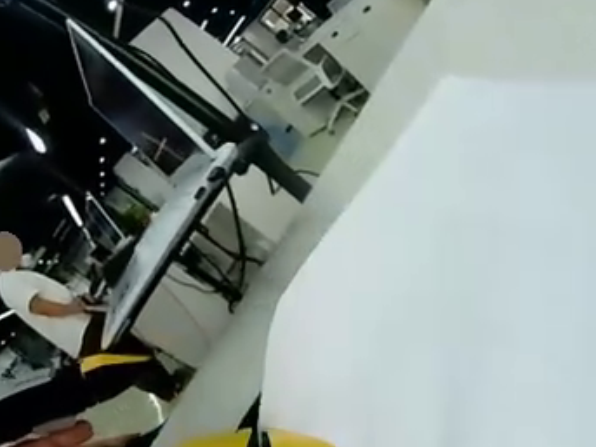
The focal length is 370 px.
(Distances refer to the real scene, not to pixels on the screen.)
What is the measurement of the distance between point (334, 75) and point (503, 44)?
2780 millimetres

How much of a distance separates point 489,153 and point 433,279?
0.371 ft

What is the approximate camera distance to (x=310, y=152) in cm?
341.6

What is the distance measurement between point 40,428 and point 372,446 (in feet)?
0.688

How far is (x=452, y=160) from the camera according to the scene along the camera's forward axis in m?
0.289

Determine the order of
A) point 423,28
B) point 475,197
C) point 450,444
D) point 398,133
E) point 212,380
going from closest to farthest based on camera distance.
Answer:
point 450,444
point 475,197
point 212,380
point 398,133
point 423,28

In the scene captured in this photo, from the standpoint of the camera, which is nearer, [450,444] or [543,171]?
[450,444]

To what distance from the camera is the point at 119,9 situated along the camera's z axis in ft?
10.855

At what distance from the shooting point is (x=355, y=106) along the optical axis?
3.104 m

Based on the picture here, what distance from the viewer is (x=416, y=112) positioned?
0.415m

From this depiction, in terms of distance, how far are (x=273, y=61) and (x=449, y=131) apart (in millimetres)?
3096

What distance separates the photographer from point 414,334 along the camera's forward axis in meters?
0.204

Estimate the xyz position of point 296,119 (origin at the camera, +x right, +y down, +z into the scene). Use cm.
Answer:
(0.1, -101.6, 348.7)

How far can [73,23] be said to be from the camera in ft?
1.019

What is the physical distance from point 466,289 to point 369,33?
8.322ft

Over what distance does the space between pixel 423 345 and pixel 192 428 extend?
256 mm

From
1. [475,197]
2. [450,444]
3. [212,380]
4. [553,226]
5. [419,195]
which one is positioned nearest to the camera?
[450,444]

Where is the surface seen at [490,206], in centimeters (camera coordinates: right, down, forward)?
(12.8, -1.5, 22.0)

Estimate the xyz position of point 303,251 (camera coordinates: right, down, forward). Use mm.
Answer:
(6, 30, 402)

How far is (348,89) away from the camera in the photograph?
9.977 feet

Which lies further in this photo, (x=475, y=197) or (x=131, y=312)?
(x=131, y=312)

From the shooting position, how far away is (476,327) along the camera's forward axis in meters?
0.170
